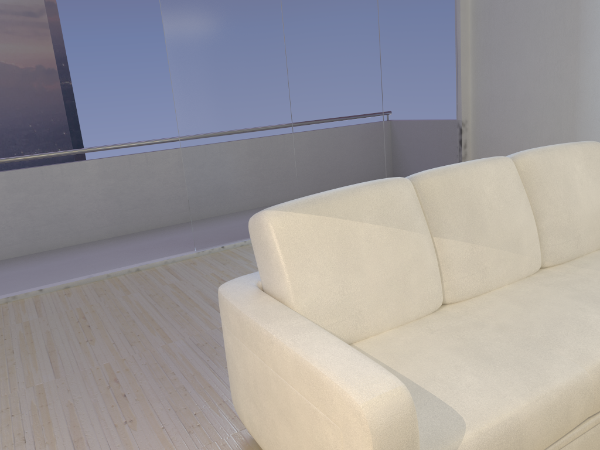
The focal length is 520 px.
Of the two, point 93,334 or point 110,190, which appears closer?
point 93,334

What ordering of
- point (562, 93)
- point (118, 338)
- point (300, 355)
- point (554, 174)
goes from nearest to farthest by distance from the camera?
point (300, 355) → point (554, 174) → point (118, 338) → point (562, 93)

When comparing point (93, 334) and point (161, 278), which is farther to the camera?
point (161, 278)

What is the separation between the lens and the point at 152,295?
3.39 meters

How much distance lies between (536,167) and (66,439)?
2.19m

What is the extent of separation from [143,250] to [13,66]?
6.40 m

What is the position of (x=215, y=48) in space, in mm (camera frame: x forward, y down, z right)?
(3979, -1348, -644)

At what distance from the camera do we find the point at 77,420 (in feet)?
6.80

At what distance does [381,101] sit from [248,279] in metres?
3.47

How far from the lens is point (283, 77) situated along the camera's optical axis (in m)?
4.31

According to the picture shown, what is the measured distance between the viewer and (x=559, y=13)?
14.5 ft

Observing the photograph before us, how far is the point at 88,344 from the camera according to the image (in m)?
2.75

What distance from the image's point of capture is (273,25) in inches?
165

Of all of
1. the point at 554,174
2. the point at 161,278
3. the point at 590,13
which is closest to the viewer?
the point at 554,174

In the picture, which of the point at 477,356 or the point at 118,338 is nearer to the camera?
the point at 477,356

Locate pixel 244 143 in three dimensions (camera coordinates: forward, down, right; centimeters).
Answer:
(423, -67, -45)

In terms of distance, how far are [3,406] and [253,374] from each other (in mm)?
1350

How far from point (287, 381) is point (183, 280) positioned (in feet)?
7.85

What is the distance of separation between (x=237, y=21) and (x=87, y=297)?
7.64 feet

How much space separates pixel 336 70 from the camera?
15.0 feet

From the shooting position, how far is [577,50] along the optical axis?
4365 mm

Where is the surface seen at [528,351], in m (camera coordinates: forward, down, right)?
(1.55, 0.38, 0.68)

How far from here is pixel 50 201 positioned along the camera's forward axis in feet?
15.0
